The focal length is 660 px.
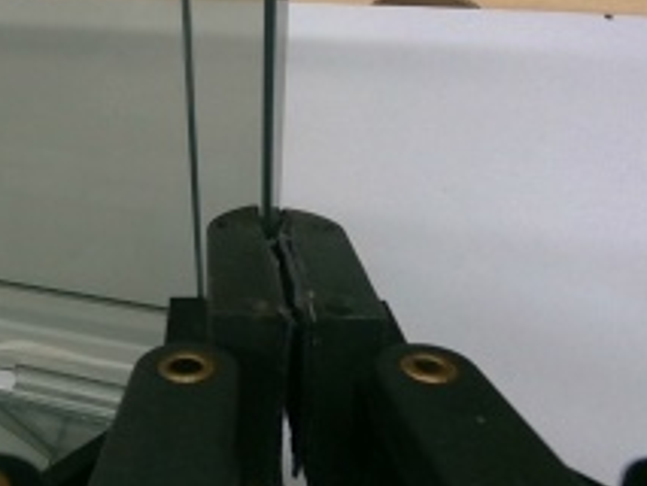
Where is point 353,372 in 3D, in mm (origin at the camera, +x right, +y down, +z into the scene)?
(3, 15, 79)

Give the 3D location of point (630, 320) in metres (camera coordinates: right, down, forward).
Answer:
(0.072, 0.018, 0.172)

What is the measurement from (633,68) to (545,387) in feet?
0.345

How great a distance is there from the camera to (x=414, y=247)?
0.181m

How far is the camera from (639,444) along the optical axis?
0.158 m

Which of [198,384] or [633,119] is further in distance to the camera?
[633,119]

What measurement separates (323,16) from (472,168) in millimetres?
75

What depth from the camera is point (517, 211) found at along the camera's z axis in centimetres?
18.7

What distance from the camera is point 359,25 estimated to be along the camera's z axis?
22.1cm

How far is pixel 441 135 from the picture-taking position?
0.199 metres

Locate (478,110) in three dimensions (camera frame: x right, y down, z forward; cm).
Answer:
(4.4, -3.9, 20.3)

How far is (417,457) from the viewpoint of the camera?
6.4cm

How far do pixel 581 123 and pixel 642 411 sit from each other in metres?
0.082

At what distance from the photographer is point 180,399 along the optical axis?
0.214 feet

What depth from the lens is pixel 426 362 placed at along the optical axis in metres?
0.076

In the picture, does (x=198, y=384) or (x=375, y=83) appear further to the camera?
(x=375, y=83)

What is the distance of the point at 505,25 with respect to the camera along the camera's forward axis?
21.9 cm

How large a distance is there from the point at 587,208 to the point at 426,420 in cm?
13.7

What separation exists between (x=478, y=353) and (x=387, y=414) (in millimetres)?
101
